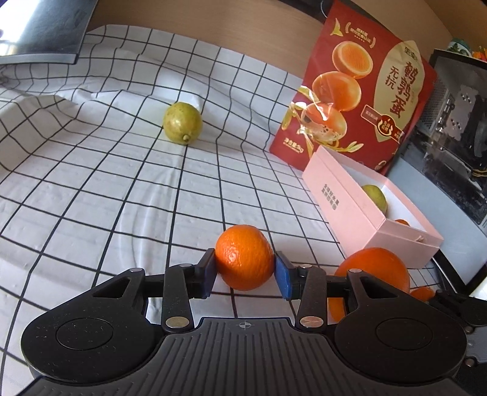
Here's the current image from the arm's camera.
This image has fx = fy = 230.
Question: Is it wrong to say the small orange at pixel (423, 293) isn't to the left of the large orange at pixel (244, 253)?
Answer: no

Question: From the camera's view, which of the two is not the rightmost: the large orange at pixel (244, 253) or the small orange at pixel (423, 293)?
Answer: the large orange

